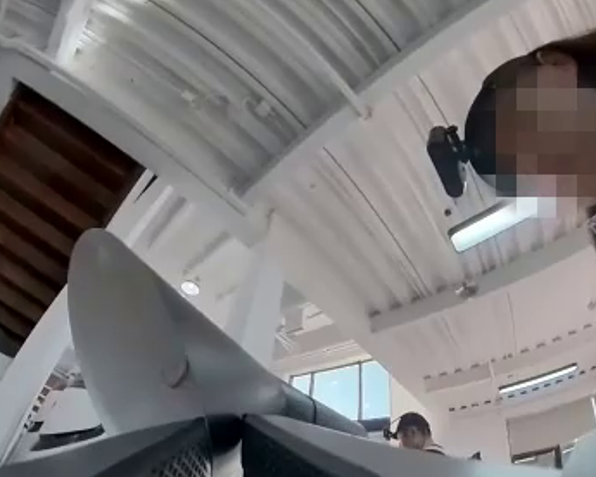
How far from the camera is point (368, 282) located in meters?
2.48

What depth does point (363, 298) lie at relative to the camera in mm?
2611

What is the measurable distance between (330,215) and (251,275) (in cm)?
81.8

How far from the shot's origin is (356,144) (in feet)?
5.65

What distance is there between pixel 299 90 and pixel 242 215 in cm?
86.2

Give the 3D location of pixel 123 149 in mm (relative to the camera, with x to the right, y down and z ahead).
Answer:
(-1101, -648, 1476)

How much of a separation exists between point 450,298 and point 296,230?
60.22 inches

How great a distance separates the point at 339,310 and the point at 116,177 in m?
2.17

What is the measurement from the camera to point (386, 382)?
5.94 meters

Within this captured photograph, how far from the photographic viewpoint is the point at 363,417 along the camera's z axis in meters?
5.56

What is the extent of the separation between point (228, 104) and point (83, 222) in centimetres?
140.0

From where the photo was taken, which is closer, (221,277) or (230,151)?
(230,151)

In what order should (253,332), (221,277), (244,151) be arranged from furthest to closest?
(221,277) → (244,151) → (253,332)

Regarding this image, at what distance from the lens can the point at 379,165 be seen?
1793 mm

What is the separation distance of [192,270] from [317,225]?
18.874 feet

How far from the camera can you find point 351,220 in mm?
2081

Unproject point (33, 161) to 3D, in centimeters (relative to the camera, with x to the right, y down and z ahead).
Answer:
(-191.8, -72.4, 135.4)

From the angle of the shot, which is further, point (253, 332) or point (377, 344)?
point (377, 344)

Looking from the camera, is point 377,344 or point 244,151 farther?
point 377,344

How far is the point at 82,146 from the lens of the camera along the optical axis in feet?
4.77

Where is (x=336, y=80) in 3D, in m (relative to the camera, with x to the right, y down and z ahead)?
(0.213, -0.777, 1.276)

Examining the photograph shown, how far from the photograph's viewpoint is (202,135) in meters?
1.70

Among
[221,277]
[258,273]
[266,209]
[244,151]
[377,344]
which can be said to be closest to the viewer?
[258,273]
